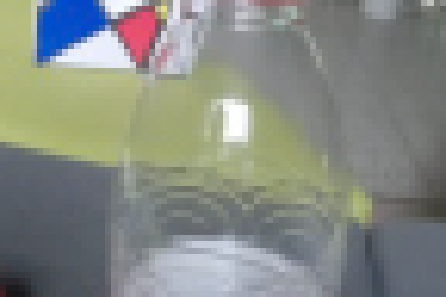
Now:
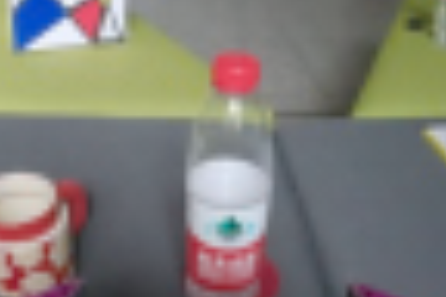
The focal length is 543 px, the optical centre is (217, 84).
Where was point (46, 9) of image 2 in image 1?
[83, 13]
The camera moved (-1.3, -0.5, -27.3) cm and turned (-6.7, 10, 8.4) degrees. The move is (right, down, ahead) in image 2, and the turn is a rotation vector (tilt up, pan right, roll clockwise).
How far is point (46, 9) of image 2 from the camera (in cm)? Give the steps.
In image 1: (83, 13)
Lens distortion: too large to triangulate
Depth by eye ≈ 92.0 cm
